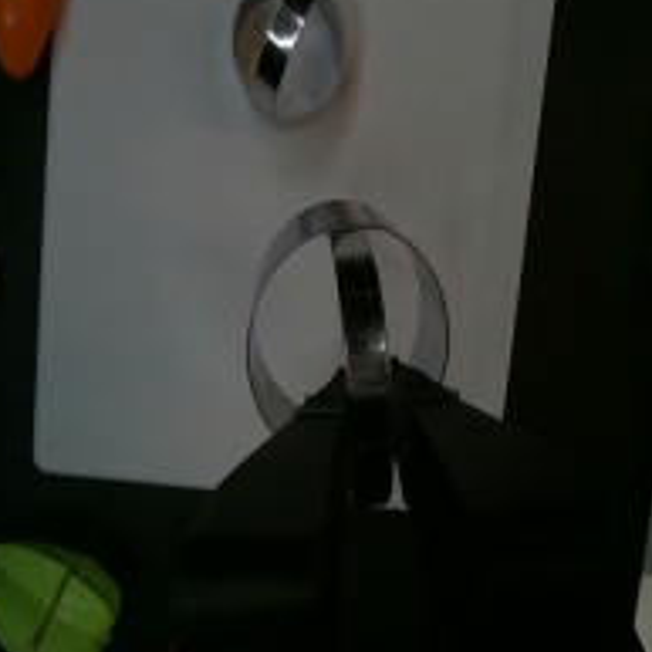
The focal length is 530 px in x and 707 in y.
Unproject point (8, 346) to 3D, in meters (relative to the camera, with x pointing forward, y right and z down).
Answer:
(0.304, -0.176, 0.008)

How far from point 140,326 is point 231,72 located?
117 millimetres

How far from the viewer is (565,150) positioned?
30.2 cm

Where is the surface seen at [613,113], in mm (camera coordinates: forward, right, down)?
(300, 171, -95)

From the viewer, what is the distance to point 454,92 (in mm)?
294

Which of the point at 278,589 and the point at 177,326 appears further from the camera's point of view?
the point at 177,326

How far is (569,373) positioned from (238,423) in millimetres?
205

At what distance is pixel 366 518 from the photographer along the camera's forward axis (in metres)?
0.33

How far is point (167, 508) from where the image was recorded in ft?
1.06

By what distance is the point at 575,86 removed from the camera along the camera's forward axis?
0.974 feet

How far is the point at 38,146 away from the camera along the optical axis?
0.947ft

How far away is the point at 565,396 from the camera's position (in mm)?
326

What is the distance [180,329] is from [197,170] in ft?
0.22

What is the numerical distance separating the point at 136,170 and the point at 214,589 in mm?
254

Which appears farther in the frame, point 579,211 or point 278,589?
point 579,211

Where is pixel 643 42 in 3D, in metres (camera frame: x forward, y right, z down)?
(0.295, 0.187, -0.126)

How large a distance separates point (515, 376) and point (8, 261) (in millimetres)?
295

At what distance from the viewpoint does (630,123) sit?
302mm

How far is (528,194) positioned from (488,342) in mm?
71

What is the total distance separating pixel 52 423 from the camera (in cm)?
31.1
